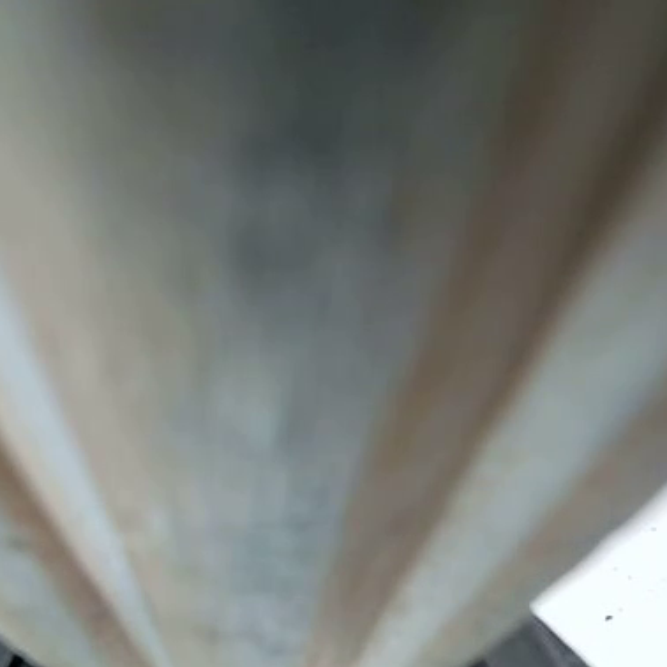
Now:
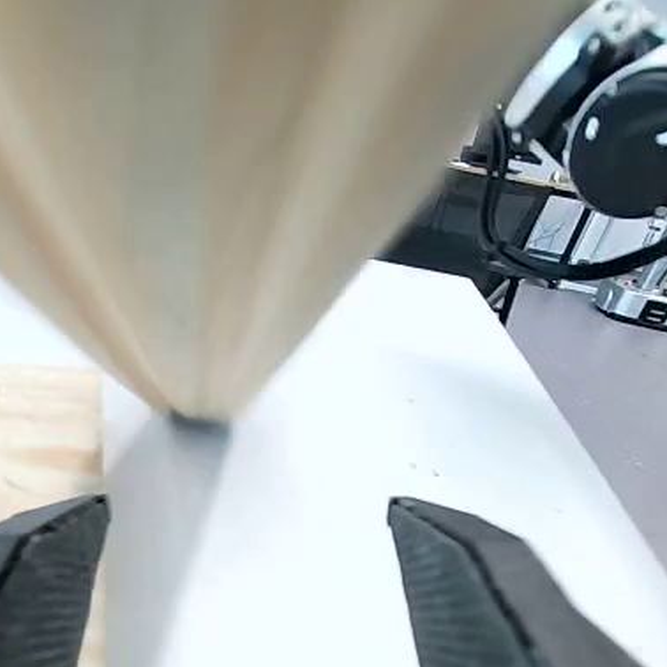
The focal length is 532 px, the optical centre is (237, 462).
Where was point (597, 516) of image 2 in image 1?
out of view
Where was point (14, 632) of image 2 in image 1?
on the gripper
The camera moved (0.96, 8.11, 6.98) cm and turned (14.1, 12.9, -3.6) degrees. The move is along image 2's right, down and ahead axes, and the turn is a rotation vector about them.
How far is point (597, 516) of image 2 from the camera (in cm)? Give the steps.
In image 1: out of view, so can't triangulate
Depth ≈ 23.1 cm
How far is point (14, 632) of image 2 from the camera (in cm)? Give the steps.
In image 1: it moves with the camera, so can't triangulate
Depth ≈ 6.6 cm
